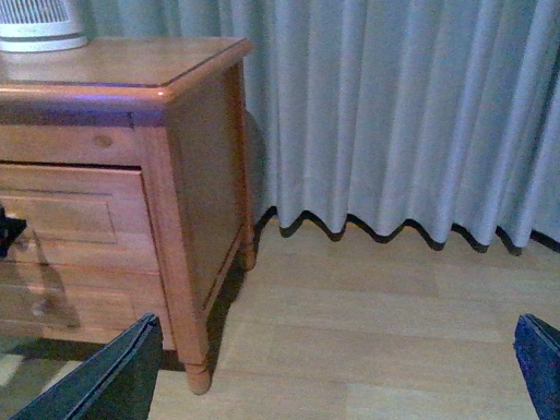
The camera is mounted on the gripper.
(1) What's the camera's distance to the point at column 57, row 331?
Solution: Looks like 64.8 centimetres.
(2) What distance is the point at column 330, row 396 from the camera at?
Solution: Roughly 69.8 centimetres from the viewpoint.
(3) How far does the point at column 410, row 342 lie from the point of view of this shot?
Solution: I'd estimate 80.5 centimetres.
